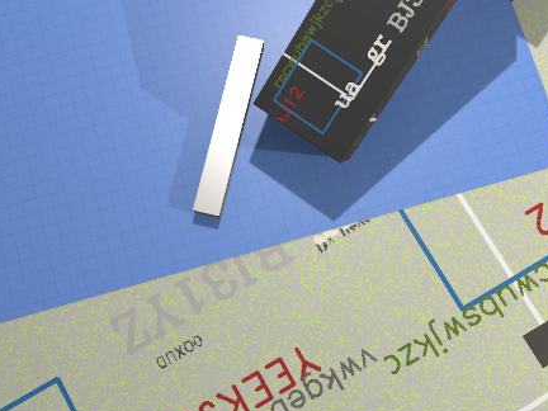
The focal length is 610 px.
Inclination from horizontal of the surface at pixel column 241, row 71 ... 0°
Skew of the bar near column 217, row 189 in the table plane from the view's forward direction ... 17°
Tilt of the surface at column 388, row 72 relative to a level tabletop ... 24°
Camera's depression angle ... 78°
